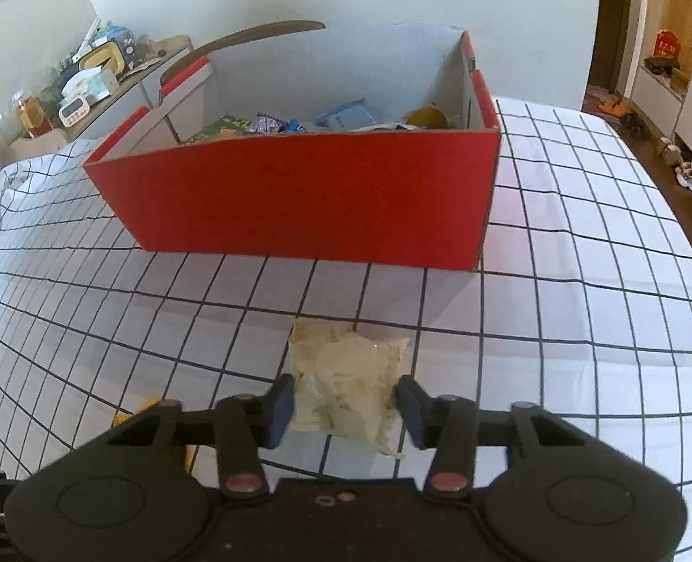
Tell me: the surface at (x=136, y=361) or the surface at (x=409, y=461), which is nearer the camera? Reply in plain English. The surface at (x=409, y=461) is in front.
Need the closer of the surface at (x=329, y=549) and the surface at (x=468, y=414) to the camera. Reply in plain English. The surface at (x=329, y=549) sits closer.
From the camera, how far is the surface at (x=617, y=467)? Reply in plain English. 0.05 m or so.
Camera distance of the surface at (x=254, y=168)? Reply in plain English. Close to 0.17 m.
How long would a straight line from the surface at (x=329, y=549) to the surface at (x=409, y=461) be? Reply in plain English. Around 0.13 m.
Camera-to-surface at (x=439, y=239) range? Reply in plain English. 0.20 m from the camera.
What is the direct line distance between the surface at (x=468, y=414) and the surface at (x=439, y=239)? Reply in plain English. Roughly 0.13 m in a straight line.
